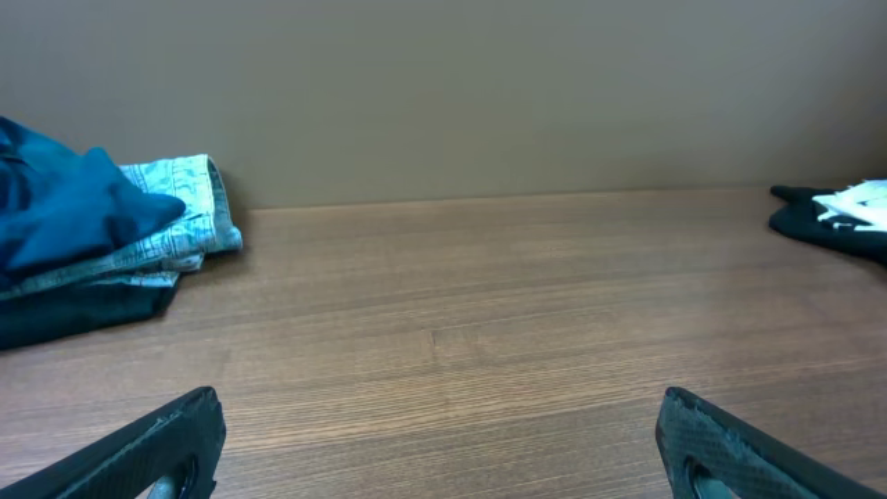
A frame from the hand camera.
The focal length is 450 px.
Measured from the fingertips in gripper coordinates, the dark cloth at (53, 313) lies 31.5 centimetres to the left, 13.1 centimetres down and 22.7 centimetres forward.
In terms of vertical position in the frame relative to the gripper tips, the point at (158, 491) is further down.
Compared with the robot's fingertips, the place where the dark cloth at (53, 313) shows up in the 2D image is higher.
